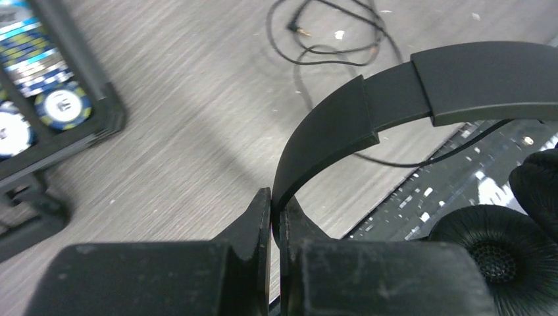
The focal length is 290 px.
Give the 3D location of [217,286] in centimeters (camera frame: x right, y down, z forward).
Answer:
(-0.7, 1.4, 3.2)

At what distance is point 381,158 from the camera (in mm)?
357

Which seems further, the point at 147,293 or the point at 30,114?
the point at 30,114

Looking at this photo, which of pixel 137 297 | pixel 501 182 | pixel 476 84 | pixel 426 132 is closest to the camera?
pixel 137 297

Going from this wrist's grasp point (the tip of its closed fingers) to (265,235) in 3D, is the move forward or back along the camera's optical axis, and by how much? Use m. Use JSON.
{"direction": "back", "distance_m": 0.064}

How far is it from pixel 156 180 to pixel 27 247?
13.8 centimetres

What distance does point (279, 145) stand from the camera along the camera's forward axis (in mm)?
333

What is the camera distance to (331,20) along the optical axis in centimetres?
32.7

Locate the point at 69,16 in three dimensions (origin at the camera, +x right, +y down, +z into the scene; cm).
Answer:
(-20.5, -14.0, 27.5)

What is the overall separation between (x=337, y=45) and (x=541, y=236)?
0.866ft

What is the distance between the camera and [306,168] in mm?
90

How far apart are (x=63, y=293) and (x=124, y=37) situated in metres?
0.326

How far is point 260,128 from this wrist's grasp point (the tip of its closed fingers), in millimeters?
186

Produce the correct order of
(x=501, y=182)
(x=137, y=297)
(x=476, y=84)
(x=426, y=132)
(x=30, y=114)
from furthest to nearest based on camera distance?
1. (x=501, y=182)
2. (x=426, y=132)
3. (x=30, y=114)
4. (x=476, y=84)
5. (x=137, y=297)

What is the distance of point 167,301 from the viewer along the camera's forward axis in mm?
30

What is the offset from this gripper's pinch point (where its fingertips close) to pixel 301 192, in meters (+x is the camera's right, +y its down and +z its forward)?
(0.029, 0.022, 0.194)

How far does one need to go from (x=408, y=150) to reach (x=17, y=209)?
44.1 cm

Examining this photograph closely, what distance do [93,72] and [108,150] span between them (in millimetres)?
85

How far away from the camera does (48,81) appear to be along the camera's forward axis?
0.229m

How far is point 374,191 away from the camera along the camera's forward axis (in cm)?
36.0

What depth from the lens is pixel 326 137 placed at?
0.086m

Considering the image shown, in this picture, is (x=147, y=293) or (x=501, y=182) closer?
(x=147, y=293)

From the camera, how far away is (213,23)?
305mm

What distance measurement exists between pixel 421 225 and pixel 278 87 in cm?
26.0

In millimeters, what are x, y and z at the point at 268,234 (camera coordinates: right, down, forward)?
(-3, 23, 89)

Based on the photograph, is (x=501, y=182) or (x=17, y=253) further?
(x=501, y=182)

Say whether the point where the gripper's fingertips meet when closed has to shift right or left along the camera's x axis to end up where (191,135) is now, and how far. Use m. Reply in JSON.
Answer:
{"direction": "left", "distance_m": 0.094}
